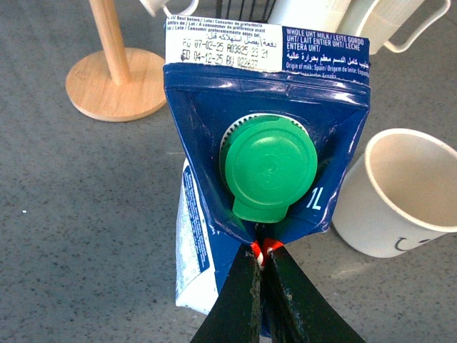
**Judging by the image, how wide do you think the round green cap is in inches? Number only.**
1.2

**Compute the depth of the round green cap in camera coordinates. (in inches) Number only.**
3.5

